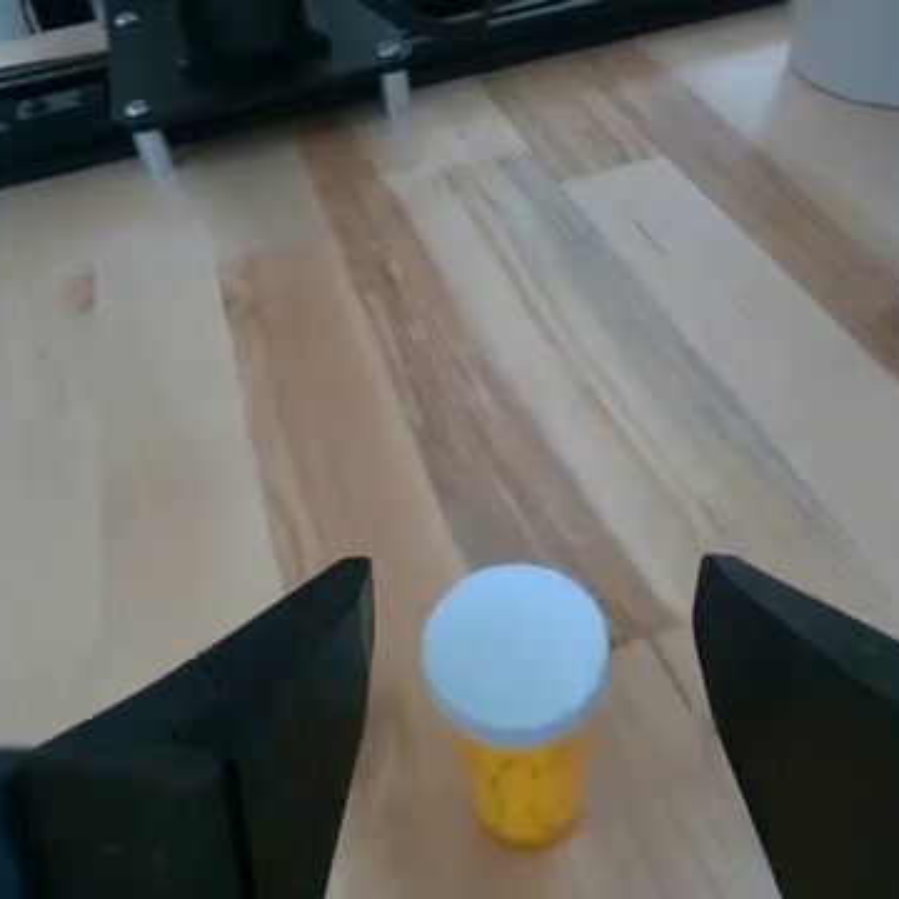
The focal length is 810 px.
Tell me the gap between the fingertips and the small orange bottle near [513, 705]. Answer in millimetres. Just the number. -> 16
